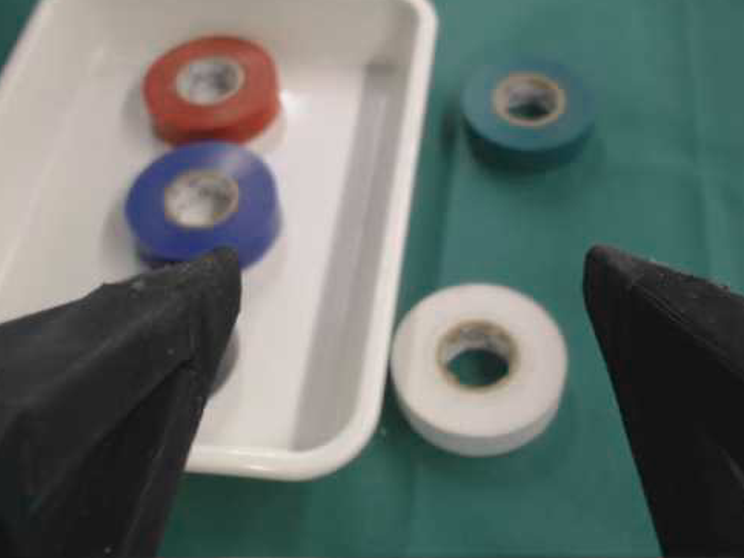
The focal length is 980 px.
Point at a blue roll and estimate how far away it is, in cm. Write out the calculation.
Position in the image: (203, 197)
Edges: (129, 197), (279, 207)
Size in the image = √((279 - 129)² + (207 - 197)²) = 150 px
Actual size ≈ 7.5 cm
Depth = focal length · actual size / size in the image = 980 · 7.5 / 150 = 49.0 cm
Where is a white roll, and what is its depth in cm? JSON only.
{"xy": [469, 420], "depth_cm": 40.4}
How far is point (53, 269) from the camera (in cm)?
48.3
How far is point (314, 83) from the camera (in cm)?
55.8
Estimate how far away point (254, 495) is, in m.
0.408
